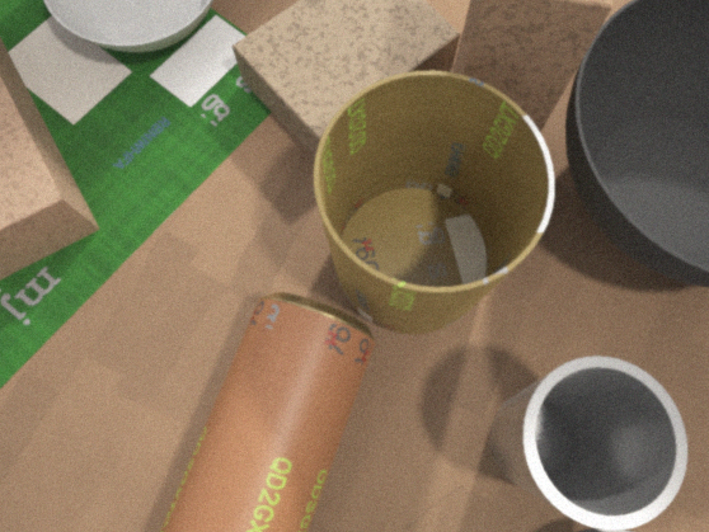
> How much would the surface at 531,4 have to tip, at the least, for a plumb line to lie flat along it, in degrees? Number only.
0
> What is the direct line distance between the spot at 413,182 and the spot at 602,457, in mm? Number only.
151
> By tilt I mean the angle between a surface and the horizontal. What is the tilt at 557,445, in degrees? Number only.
0
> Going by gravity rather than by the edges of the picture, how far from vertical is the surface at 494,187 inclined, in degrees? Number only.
2
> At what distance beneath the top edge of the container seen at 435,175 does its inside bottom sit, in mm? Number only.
93
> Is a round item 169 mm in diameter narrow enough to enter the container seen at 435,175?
No.
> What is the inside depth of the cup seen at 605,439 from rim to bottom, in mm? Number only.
81
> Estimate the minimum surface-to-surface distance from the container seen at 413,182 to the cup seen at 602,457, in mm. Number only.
35
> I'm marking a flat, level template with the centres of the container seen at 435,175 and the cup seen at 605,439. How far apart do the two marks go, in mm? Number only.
103
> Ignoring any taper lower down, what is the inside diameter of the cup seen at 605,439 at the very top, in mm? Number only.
47
